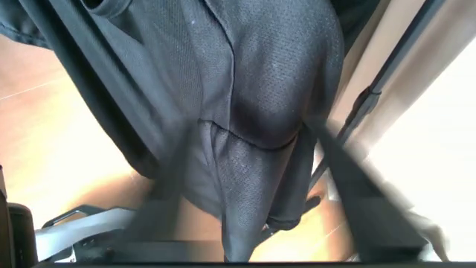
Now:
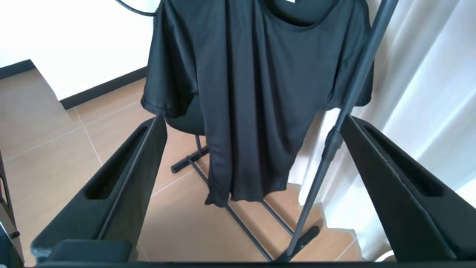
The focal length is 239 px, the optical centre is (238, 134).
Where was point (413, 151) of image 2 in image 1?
[445, 130]
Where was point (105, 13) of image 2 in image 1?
out of view
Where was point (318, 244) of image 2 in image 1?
[316, 214]
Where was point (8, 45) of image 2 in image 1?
out of view
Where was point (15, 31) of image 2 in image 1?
out of view
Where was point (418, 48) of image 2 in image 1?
out of view
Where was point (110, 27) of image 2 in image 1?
out of view
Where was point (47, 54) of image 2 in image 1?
out of view
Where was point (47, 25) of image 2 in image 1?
out of view
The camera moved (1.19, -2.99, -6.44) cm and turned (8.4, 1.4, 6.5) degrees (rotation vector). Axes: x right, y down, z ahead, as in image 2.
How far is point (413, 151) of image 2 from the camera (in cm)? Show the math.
Match in image 1: (445, 130)
Lens distortion: small
Without the rotation = (445, 130) rotated by (-8.4, -1.4, -6.5) degrees = (435, 142)
Shift in x = 435 − 413 = 22 px
Pixels from centre = 435 − 238 = 197 px
Depth = (focal length × move right − pixels from centre × move ahead) ÷ shift = (239 × 1.19 − 197 × (-6.44)) ÷ 22 = (284.41 − (-1268.68)) ÷ 22 = 1553.09 ÷ 22 = 70.6 cm
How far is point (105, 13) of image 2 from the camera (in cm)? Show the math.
Match in image 1: out of view, so can't triangulate
Estimated depth ≈ 159.7 cm
